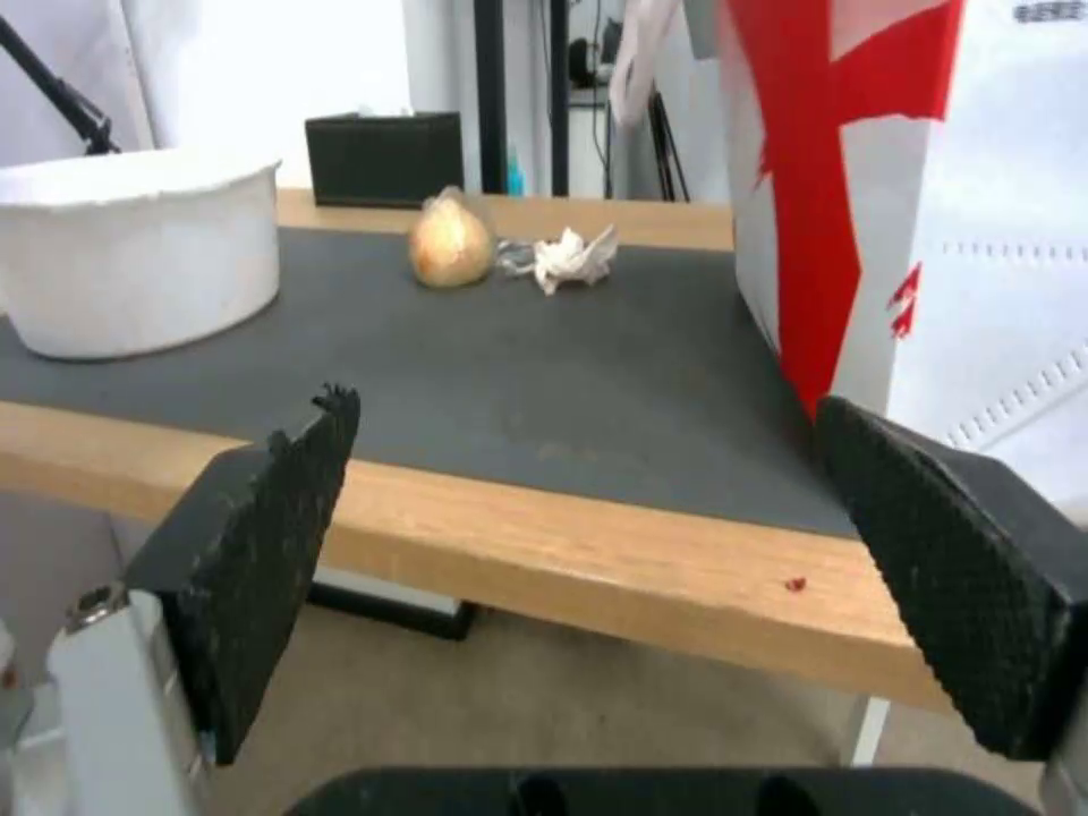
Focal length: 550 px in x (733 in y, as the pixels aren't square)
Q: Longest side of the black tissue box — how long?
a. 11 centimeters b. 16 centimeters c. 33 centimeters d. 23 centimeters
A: d
